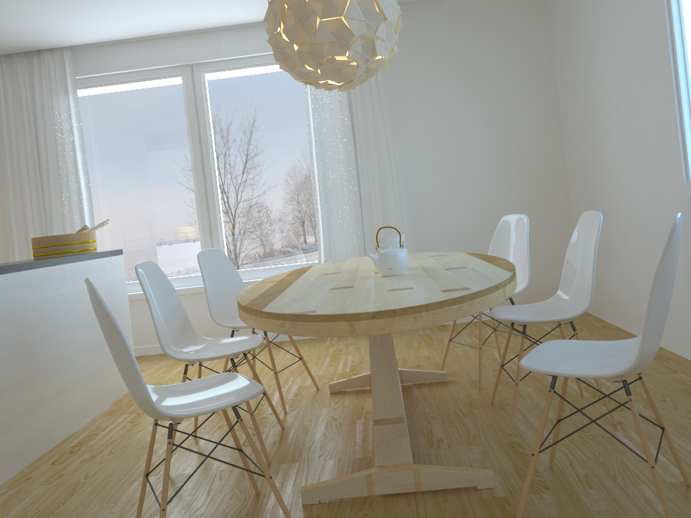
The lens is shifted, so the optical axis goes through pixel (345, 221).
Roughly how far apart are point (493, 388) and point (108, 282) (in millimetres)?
2469

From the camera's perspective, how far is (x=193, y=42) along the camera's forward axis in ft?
16.8

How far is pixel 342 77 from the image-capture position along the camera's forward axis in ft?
8.76

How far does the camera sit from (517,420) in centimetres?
269

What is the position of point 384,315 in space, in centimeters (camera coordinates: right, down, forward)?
(11, 26, 167)

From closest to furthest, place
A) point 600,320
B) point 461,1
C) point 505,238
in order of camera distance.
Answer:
point 505,238, point 600,320, point 461,1

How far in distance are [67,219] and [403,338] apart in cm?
300

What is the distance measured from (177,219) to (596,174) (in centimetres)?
344

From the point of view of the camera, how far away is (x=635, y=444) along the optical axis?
90.5 inches

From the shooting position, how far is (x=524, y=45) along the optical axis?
4.99m

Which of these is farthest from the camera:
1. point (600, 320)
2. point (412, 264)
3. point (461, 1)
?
point (461, 1)

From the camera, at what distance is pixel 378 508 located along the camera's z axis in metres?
2.03

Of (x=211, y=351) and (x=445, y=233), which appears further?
(x=445, y=233)

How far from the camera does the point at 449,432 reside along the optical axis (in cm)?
263

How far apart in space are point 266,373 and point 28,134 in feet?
9.89

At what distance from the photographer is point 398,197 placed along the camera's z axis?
4973 millimetres

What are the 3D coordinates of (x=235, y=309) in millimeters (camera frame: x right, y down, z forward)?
(-656, 523, 3552)

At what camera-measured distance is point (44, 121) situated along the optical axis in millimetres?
5130

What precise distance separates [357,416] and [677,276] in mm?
1938

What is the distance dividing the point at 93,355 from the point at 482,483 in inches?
97.3

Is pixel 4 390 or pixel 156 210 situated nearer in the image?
pixel 4 390

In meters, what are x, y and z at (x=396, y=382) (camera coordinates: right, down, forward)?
(0.18, 0.57, 2.13)

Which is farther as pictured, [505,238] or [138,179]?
[138,179]
